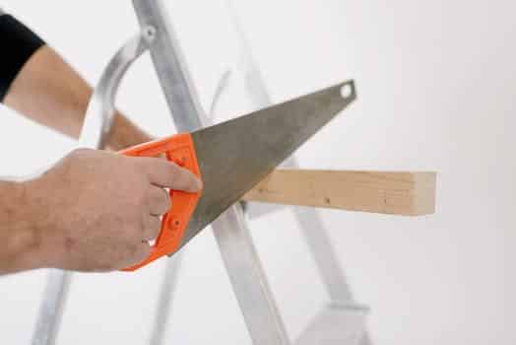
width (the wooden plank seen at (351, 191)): 1.5 in.
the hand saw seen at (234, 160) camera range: 33.5 in.
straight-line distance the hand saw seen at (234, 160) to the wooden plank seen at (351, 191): 4.9 in.
